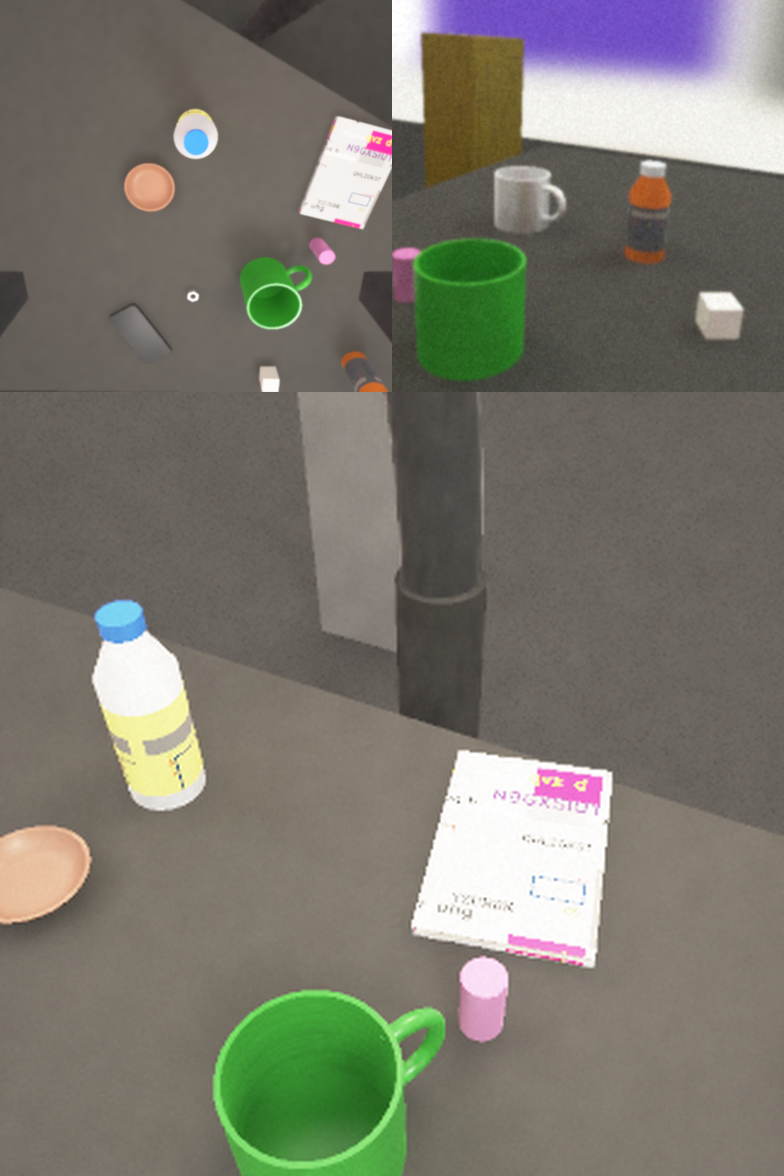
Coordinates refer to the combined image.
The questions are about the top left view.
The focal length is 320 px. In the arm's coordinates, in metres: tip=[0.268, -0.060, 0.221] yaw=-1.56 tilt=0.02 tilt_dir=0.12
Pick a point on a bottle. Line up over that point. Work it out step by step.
Bottle: pixel (195, 136)
Going straight down, the gripper lands at: (191, 138)
Offset right in the image ≈ 0.004 m
Offset up in the image ≈ 0.002 m
Image right, in the arm's axes = (cos(yaw), sin(yaw)) = (cos(-1.56), sin(-1.56)) = (0.011, -1.000)
Image up, in the arm's axes = (-sin(yaw), cos(yaw)) = (1.000, 0.011)
Move = offset right × image right + offset up × image up = 0.004 × (0.011, -1.000) + 0.002 × (1.000, 0.011) = (0.002, -0.004) m
New position = tip + move = (0.268, -0.060) + (0.002, -0.004) = (0.270, -0.064) m
Length of the move = √(0.002² + (-0.004)²) = 0.004 m
Lined up already (within 0.02 m)? 0.004 < 0.02, so yes
